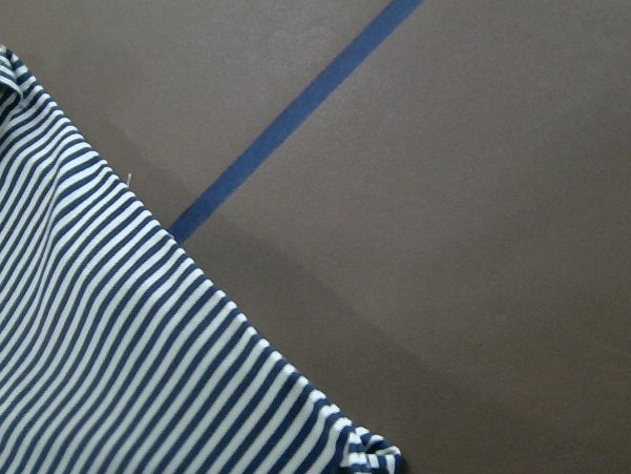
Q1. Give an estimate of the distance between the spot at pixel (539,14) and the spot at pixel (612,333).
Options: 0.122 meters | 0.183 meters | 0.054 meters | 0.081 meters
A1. 0.122 meters

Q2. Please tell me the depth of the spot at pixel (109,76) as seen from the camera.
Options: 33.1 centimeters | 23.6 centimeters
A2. 23.6 centimeters

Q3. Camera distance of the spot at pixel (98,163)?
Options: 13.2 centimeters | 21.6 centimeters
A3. 21.6 centimeters

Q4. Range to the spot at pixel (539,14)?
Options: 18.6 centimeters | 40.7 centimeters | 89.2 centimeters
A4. 18.6 centimeters

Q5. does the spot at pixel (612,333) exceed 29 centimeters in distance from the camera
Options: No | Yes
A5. No

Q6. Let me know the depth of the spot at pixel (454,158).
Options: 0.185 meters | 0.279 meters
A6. 0.185 meters

